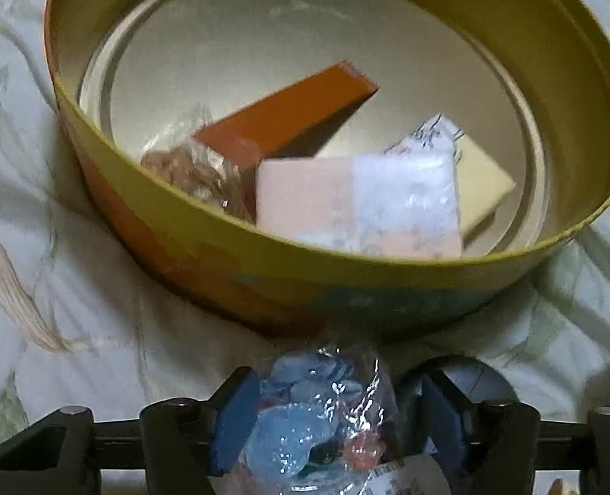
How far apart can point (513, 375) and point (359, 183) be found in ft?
0.368

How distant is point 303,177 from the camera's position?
0.176m

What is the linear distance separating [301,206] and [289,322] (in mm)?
42

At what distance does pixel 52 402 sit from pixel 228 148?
0.114 metres

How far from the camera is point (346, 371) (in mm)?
156

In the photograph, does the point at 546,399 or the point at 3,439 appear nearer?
the point at 3,439

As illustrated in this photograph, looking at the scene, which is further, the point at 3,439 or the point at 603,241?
the point at 603,241

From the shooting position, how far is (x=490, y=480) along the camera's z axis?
0.067m

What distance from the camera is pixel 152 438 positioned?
0.084 meters

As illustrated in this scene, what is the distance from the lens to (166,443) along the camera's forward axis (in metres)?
0.083

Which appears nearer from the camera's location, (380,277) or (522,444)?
(522,444)

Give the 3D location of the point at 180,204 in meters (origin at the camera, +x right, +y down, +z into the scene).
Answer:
(-0.034, -0.012, 0.130)

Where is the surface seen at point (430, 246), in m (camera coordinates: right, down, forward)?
(0.043, 0.000, 0.166)

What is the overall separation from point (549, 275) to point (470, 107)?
0.111m

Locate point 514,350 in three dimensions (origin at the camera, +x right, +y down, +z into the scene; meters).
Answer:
(0.094, 0.047, 0.208)

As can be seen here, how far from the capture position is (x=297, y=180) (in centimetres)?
17.6

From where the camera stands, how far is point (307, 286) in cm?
14.8

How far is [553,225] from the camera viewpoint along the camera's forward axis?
0.751 feet

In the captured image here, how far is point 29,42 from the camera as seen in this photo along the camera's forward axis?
0.230 m

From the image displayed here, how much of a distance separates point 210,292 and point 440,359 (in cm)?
9.2

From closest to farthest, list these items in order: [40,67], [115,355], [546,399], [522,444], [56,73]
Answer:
[522,444] → [56,73] → [115,355] → [546,399] → [40,67]

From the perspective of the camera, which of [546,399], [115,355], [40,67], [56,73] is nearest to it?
[56,73]

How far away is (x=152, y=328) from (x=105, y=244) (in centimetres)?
4.1
